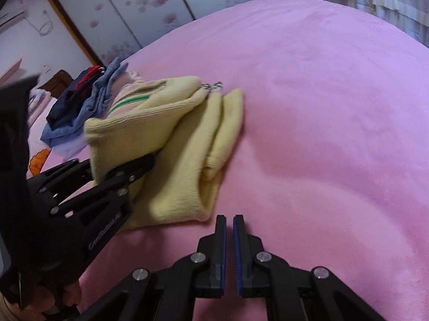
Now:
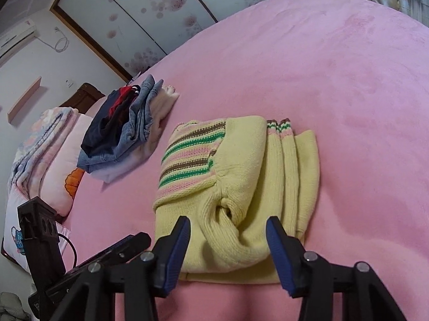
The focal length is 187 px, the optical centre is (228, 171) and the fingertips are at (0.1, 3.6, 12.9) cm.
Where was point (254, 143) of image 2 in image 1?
[180, 91]
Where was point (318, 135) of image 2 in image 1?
[247, 93]
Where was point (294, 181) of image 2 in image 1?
[211, 124]
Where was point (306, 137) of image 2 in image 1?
[233, 94]
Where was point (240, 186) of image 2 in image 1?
[155, 125]
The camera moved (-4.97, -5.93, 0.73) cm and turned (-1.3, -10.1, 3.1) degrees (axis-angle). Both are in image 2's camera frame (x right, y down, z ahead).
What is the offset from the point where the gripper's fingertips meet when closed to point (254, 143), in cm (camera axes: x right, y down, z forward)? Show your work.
In image 1: (180, 91)
Lens distortion: too large to triangulate
Estimated depth: about 18.0 cm
Right of the camera = (x - centre x) * depth / focal length = (254 - 228) * 18.0 / 187 = 2.5 cm
Down from the camera = (y - centre y) * depth / focal length = (143 - 171) * 18.0 / 187 = -2.7 cm
Offset = (right, down, depth) - fingertips = (2.5, -2.7, 18.0) - (0.1, 3.6, 12.9) = (2.4, -6.3, 5.1) cm
Would the fingertips close on that exact spot? no
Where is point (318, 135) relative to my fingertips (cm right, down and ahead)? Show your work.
In image 1: (247, 93)
Lens distortion: noticeable, but triangulation still works here
Corrected for the turn = (247, 93) rotated by (1.3, 10.1, -3.1) degrees = (277, 83)
Shift in y = 83 - 135 = -52 px
Pixels from centre = 83 - 171 = -88 px
Depth = (focal length * move down - pixels from centre * move ahead) / shift = (187 * (-5.93) - (-88) * 0.73) / (-52) = (-1108.91 - (-64.24)) / (-52) = -1044.67 / (-52) = 20.1 cm
Right of the camera: about 10.7 cm
Down from the camera: about -4.4 cm
Offset = (right, down, depth) - fingertips = (10.7, -4.4, 20.1) - (0.1, 3.6, 12.9) = (10.6, -8.0, 7.2) cm
Would the fingertips close on that exact spot? no
